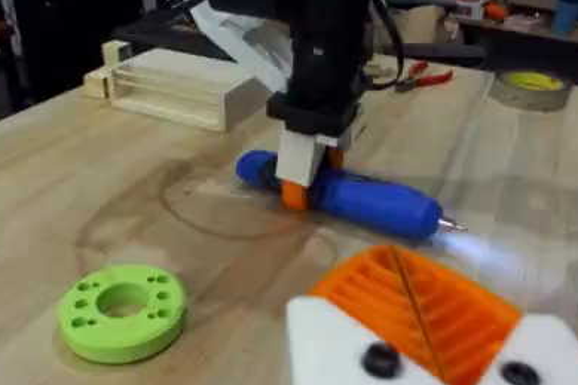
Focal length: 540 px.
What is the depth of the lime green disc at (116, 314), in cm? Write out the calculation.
Real size ~ 8.7 cm
Edges: (58, 314), (184, 314)
Apparent size = 184 - 58 = 126 px
Distance from the camera = focal length * real size / apparent size = 540 * 8.7 / 126 = 37.3 cm
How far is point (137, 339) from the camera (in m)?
0.358
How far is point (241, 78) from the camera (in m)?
0.699
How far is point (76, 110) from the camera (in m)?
0.731
